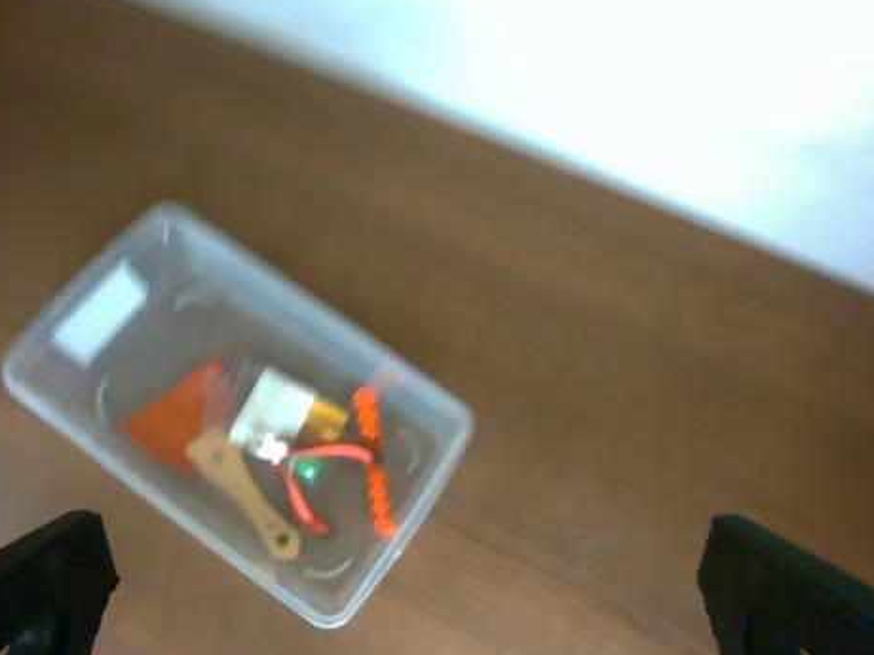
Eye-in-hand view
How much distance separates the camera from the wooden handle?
That's 0.521 m.

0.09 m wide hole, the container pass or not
Nope

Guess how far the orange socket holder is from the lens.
0.542 m.

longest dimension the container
That's around 0.338 m.

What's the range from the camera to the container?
Somewhere near 0.576 m.

